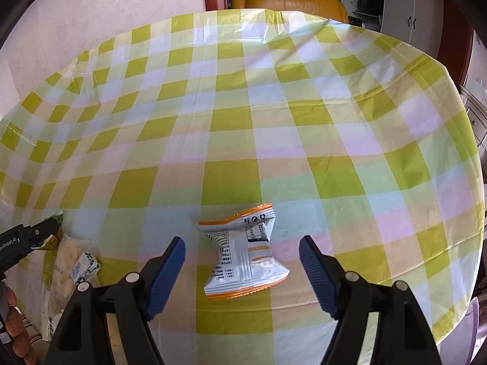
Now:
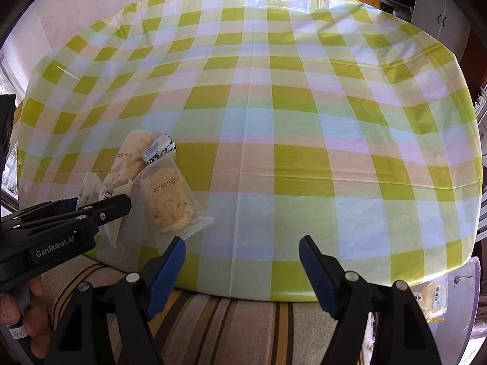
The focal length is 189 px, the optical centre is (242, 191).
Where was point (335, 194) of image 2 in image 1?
[274, 329]
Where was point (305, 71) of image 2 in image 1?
[253, 129]
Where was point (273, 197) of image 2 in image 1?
[195, 335]
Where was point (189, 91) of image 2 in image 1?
[117, 178]
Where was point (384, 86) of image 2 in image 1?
[359, 129]
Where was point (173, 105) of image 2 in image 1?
[101, 199]
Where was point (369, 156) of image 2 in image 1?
hidden
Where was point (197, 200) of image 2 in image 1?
hidden
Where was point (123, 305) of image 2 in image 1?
on the gripper
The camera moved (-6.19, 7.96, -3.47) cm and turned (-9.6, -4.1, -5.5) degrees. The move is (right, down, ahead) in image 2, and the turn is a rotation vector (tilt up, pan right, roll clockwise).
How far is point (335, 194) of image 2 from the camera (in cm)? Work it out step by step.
Same point in image 1: (274, 329)
Lens distortion: too large to triangulate
Depth by eye ≈ 15.7 cm
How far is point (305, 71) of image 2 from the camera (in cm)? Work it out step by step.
Same point in image 1: (253, 129)
Lens distortion: too large to triangulate
Depth by eye ≈ 25.0 cm
